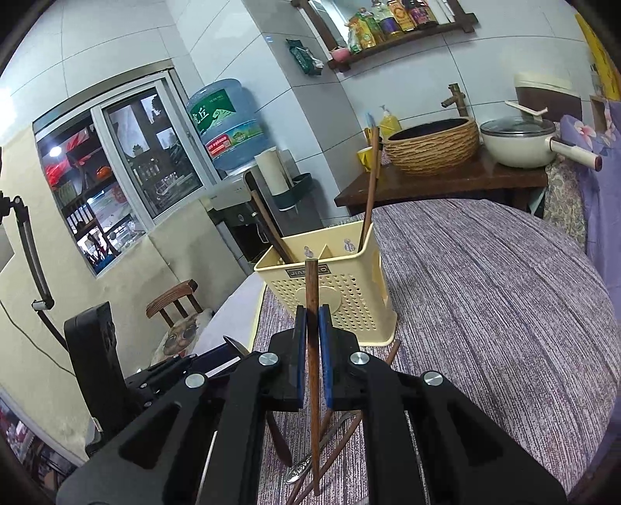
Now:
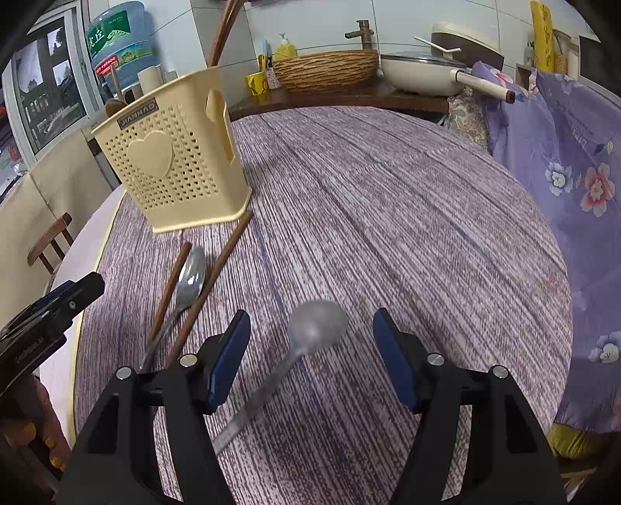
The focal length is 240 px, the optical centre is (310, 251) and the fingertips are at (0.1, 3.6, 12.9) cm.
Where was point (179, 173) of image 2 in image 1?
[344, 313]
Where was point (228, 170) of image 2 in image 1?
[383, 309]
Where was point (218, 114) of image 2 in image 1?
[377, 269]
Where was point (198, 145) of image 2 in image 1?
[364, 300]
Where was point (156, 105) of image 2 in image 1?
[328, 269]
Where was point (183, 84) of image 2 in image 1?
[355, 260]
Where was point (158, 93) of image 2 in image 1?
[331, 262]
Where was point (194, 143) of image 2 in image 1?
[361, 299]
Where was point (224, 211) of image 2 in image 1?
[378, 339]
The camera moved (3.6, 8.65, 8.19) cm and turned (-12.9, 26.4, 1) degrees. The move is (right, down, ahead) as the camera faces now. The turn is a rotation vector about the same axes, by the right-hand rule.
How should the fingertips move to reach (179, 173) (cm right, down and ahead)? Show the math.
Match in image 1: (344, 313)
Lens distortion: too large to triangulate
Estimated depth ≈ 19.4 cm
Right of the camera ≈ -12.5 cm
Down from the camera ≈ -7.4 cm
From the fingertips = (right, down, depth) - fingertips = (-12.5, -7.4, 19.4) - (0.1, 3.6, 12.9) = (-12.6, -11.0, 6.5) cm
If I closed now, would that point be between the fingertips? no
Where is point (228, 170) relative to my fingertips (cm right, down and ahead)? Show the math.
Match in image 1: (383, 309)
Lens distortion: too large to triangulate
Estimated depth ≈ 21.2 cm
Right of the camera ≈ -7.9 cm
Down from the camera ≈ -7.7 cm
From the fingertips = (right, down, depth) - fingertips = (-7.9, -7.7, 21.2) - (0.1, 3.6, 12.9) = (-8.0, -11.3, 8.3) cm
If I closed now, would that point be between the fingertips? no
